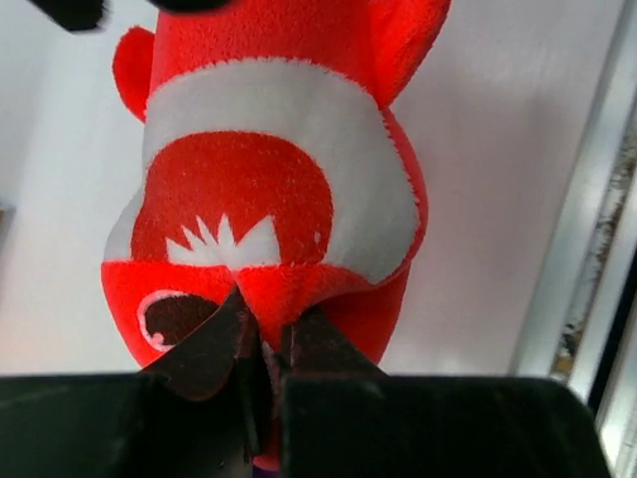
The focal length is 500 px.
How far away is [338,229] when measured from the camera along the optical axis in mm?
110

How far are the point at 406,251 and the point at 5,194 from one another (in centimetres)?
48.2

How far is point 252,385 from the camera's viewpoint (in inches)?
3.53

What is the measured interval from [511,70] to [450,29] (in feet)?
0.14

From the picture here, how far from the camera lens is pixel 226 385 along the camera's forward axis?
0.07 meters

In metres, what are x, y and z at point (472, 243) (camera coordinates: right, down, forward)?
(0.081, 0.002, 0.265)

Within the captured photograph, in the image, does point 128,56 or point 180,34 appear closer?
point 180,34

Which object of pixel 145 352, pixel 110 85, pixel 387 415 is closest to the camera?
pixel 387 415

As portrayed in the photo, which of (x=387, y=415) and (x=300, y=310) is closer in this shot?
(x=387, y=415)

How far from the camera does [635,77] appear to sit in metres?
0.24

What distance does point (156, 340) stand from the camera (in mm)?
150

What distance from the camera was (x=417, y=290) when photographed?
0.903 ft

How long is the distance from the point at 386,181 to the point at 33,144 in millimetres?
452

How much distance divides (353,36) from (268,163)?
0.135ft

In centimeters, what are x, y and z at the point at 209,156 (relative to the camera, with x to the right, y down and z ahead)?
(-2.6, -2.0, 11.8)

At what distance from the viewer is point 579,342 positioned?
0.781ft

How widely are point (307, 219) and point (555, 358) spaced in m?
0.19

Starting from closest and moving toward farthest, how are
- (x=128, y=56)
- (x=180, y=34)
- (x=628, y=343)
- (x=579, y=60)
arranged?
(x=180, y=34)
(x=128, y=56)
(x=628, y=343)
(x=579, y=60)

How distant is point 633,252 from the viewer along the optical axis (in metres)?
0.23

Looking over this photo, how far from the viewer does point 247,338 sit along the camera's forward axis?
9.4 cm

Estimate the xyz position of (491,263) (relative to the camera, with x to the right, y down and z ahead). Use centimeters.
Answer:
(8.9, 1.3, 26.0)

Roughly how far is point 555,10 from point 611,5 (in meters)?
0.03

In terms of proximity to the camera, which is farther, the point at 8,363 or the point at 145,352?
the point at 8,363
